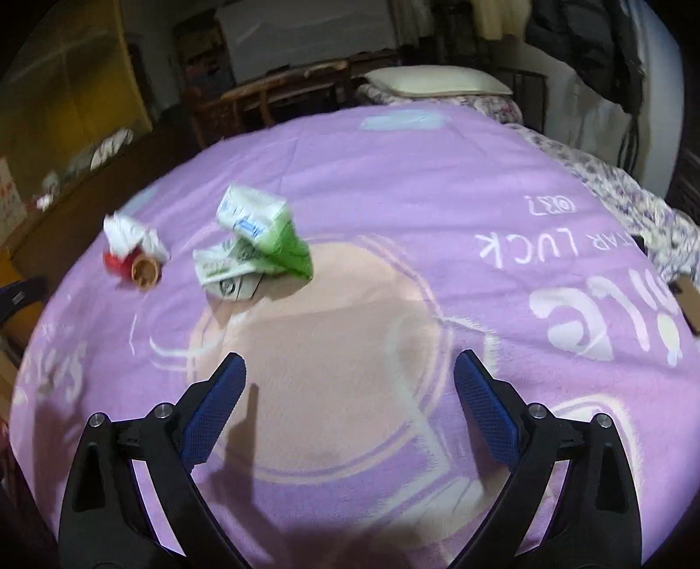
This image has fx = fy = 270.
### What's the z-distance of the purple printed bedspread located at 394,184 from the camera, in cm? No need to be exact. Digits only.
24

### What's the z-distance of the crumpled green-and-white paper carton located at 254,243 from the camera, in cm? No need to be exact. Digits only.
14

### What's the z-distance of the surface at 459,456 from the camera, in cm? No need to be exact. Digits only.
8

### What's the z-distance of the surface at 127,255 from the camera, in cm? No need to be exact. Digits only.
19

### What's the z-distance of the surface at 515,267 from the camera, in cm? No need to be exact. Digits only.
15

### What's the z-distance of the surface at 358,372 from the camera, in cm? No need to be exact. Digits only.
12

